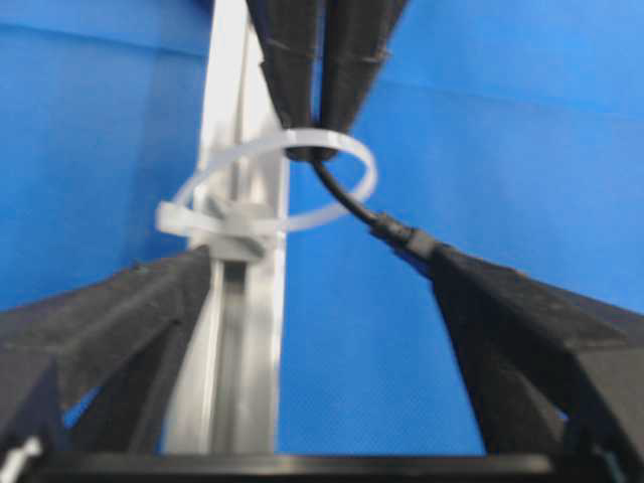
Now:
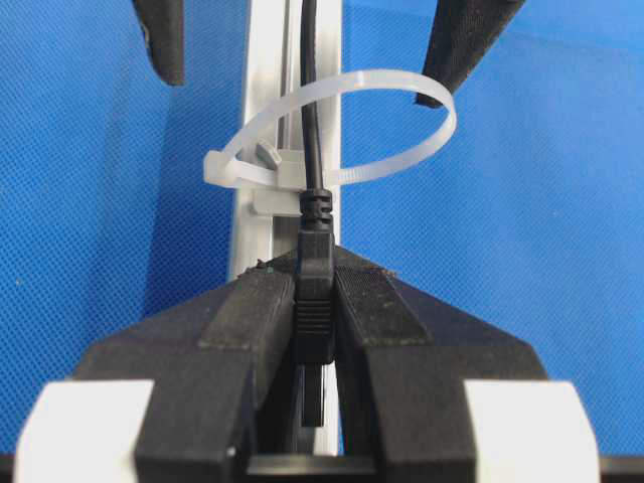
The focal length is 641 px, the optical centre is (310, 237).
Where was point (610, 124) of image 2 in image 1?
[554, 173]
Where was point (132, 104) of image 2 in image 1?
[103, 163]
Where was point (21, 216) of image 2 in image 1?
out of view
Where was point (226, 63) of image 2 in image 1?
[193, 124]
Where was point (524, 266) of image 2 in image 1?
hidden
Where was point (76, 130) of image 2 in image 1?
[51, 187]
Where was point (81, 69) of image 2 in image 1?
[56, 132]
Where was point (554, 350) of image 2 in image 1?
hidden
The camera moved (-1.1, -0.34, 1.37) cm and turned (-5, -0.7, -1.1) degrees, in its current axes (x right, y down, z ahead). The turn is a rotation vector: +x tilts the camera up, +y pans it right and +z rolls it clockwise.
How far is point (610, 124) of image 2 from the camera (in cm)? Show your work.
Same point in image 1: (554, 173)
Lens distortion: small
Corrected for the turn = (554, 173) rotated by (5, 0.7, 1.1) degrees = (568, 120)
Disparity in x = 568 − 610 = -42 px
Pixels from centre = 568 − 310 = 258 px
Depth = (focal length × move right − pixels from centre × move ahead) / disparity = (641 × (-1.1) − 258 × 1.37) / (-42) = (-705.1 − 353.46) / (-42) = -1058.56 / (-42) = 25.2 cm
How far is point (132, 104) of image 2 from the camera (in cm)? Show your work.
Same point in image 1: (103, 163)
Lens distortion: small
Corrected for the turn = (103, 163) rotated by (5, 0.7, 1.1) degrees = (111, 102)
Disparity in x = 111 − 132 = -21 px
Pixels from centre = 111 − 310 = -199 px
Depth = (focal length × move right − pixels from centre × move ahead) / disparity = (641 × (-1.1) − (-199) × 1.37) / (-21) = (-705.1 − (-272.63)) / (-21) = -432.47 / (-21) = 20.6 cm
